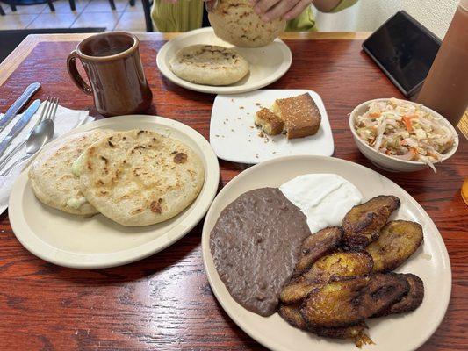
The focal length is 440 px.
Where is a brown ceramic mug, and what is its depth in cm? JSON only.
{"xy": [111, 73], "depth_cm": 53.0}
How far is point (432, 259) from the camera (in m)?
0.422
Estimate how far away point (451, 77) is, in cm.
52.7
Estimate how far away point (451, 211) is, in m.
0.487
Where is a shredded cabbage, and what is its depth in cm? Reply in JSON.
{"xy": [405, 132], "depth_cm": 50.9}
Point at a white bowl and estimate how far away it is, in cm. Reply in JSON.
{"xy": [390, 160], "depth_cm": 48.6}
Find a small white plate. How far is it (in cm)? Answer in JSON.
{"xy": [100, 229], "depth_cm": 46.1}
